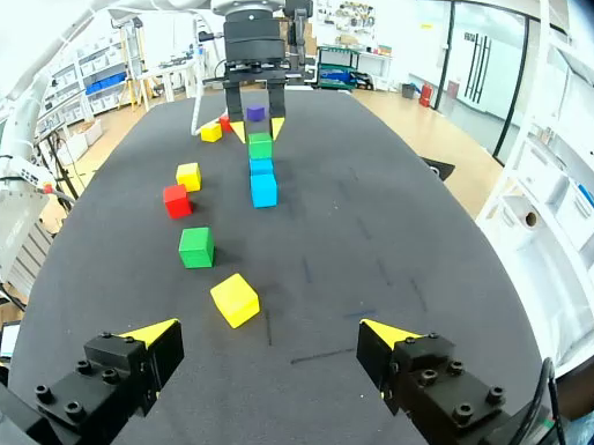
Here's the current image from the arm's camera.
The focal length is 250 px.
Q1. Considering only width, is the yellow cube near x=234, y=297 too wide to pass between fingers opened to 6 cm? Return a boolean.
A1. false

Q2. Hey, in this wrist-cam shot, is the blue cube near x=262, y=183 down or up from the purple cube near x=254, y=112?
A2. down

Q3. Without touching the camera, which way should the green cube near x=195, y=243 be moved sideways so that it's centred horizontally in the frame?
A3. right

